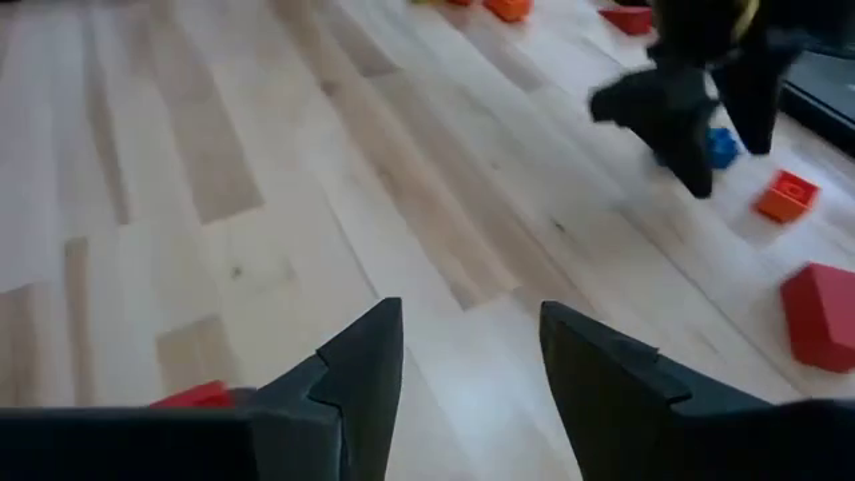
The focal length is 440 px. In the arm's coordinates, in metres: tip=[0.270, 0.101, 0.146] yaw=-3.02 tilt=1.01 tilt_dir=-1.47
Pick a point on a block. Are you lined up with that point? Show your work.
Block: at (818, 293)
Where the gripper would land if lowered vertically: (447, 450)
Offset right in the image ≈ 0.236 m
Offset up in the image ≈ 0.088 m
Image right, in the arm's axes = (cos(yaw), sin(yaw)) = (cos(-3.02), sin(-3.02)) = (-0.993, -0.121)
Image up, in the arm's axes = (-sin(yaw), cos(yaw)) = (0.121, -0.993)
Move = offset right × image right + offset up × image up = 0.236 × (-0.993, -0.121) + 0.088 × (0.121, -0.993) = (-0.224, -0.116) m
Target = tip + move = (0.270, 0.101) + (-0.224, -0.116) = (0.046, -0.015) m
Length of the move = √((-0.224)² + (-0.116)²) = 0.252 m
Lined up (within 0.02 m)? 0.252 ≥ 0.02, so no
